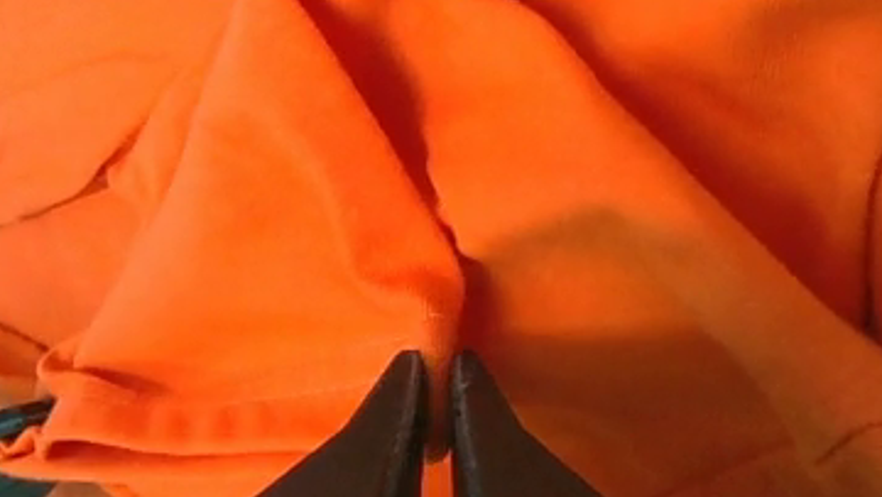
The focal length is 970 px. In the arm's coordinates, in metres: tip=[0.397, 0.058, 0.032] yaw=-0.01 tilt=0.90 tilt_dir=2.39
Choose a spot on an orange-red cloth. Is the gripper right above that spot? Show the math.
Orange-red cloth: pixel (706, 35)
Where the gripper would land: (459, 360)
Offset right in the image ≈ 0.039 m
Offset up in the image ≈ 0.053 m
Image right, in the arm's axes = (cos(yaw), sin(yaw)) = (cos(-0.01), sin(-0.01)) = (1.000, -0.010)
Image up, in the arm's axes = (-sin(yaw), cos(yaw)) = (0.010, 1.000)
Move = offset right * image right + offset up * image up = 0.039 * (1.000, -0.010) + 0.053 * (0.010, 1.000) = (0.040, 0.053) m
Goal = tip + move = (0.397, 0.058) + (0.040, 0.053) = (0.437, 0.111) m
Distance to move = sqrt(0.040^2 + 0.053^2) = 0.066 m
Lined up (within 0.02 m)? 0.066 >= 0.02, so no
